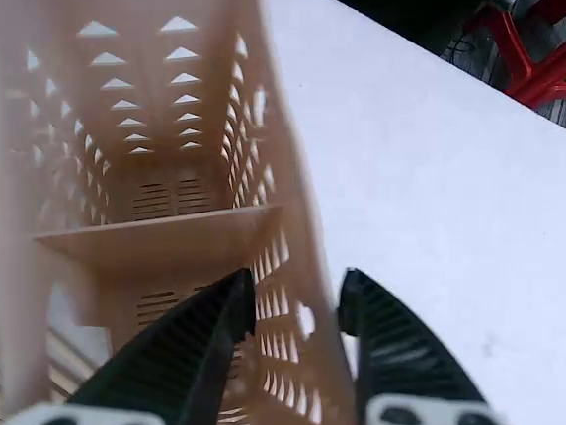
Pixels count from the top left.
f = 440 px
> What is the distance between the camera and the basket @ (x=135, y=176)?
25.4 centimeters or so.
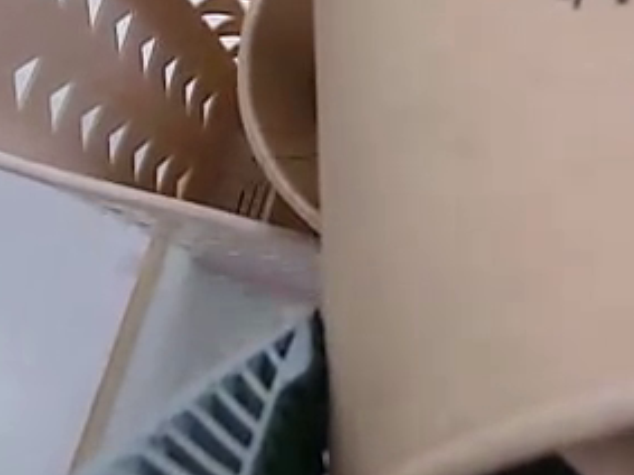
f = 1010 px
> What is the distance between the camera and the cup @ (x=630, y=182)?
9.6 centimeters or so.
